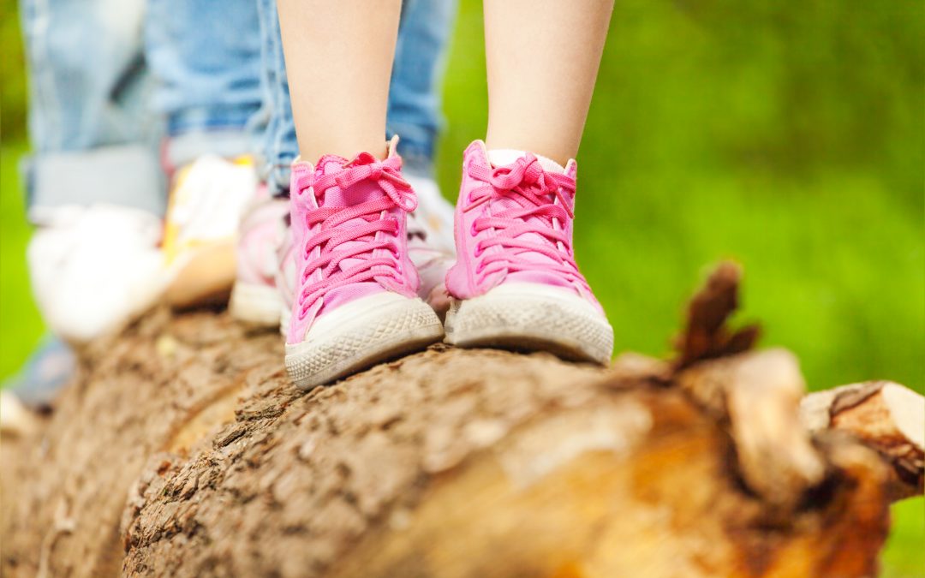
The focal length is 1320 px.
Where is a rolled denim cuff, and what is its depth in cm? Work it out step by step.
Position in the image: (94, 180)
Endpoints: (24, 181), (161, 175)
Size in pixels = √((161 - 24)² + (181 - 175)²) = 137 px
Physical size ≈ 10.6 cm
Depth = focal length × physical size / size in pixels = 1320 × 10.6 / 137 = 102.1 cm
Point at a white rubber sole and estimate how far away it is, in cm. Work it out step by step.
Position in the image: (532, 322)
Endpoints: (447, 312), (611, 331)
Size in pixels = √((611 - 447)² + (331 - 312)²) = 165 px
Physical size ≈ 7.6 cm
Depth = focal length × physical size / size in pixels = 1320 × 7.6 / 165 = 60.8 cm
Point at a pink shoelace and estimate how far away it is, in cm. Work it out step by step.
Position in the image: (355, 232)
Endpoints: (303, 315), (389, 158)
Size in pixels = √((389 - 303)² + (315 - 158)²) = 179 px
Physical size ≈ 8.9 cm
Depth = focal length × physical size / size in pixels = 1320 × 8.9 / 179 = 65.6 cm
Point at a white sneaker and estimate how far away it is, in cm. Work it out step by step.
Position in the image: (205, 228)
Endpoints: (187, 305), (221, 157)
Size in pixels = √((221 - 187)² + (305 - 157)²) = 152 px
Physical size ≈ 10.2 cm
Depth = focal length × physical size / size in pixels = 1320 × 10.2 / 152 = 88.6 cm
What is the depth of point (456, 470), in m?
0.508
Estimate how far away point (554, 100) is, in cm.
66.0
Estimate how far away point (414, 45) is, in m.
0.923
